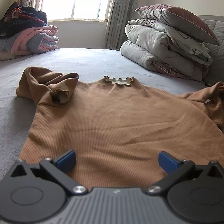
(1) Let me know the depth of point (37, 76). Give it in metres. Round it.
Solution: roughly 0.25 m
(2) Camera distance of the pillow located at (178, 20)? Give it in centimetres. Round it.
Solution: roughly 45 cm
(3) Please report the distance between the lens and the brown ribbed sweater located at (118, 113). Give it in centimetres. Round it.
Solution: roughly 24 cm
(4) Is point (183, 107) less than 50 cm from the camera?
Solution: yes
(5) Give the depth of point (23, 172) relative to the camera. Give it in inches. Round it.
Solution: roughly 3 in
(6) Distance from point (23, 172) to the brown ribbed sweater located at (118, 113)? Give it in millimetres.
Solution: roughly 186 mm
